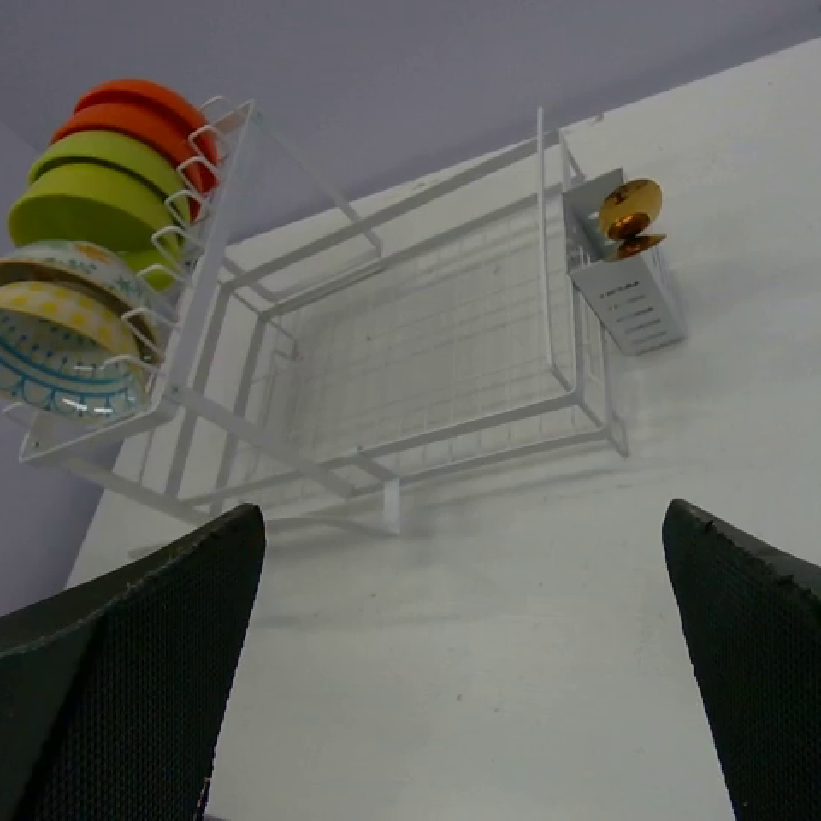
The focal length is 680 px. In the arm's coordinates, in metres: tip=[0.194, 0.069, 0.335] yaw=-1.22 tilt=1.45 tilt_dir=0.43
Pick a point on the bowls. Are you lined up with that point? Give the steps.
Bowls: pixel (81, 206)
Going straight down, the gripper lands at: (760, 705)
Error right in the picture ≈ -0.311 m
Error up in the picture ≈ 0.294 m
Picture right, in the arm's axes = (cos(yaw), sin(yaw)) = (cos(-1.22), sin(-1.22)) = (0.344, -0.939)
Picture up, in the arm's axes = (-sin(yaw), cos(yaw)) = (0.939, 0.344)
Move = error right · picture right + error up · picture up = -0.311 · (0.344, -0.939) + 0.294 · (0.939, 0.344) = (0.169, 0.393) m
New position = tip + move = (0.194, 0.069) + (0.169, 0.393) = (0.363, 0.462) m
Length of the move = √(0.169² + 0.393²) = 0.428 m
Lined up (within 0.02 m)? 0.428 ≥ 0.02, so no
